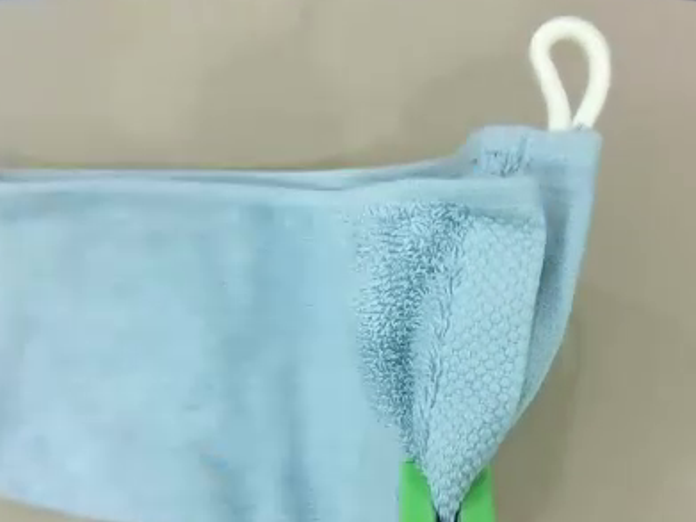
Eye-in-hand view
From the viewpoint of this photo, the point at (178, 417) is 290 mm away.
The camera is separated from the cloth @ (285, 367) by 281 mm.
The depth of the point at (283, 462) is 284 mm.
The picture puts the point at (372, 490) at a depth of 274 mm.
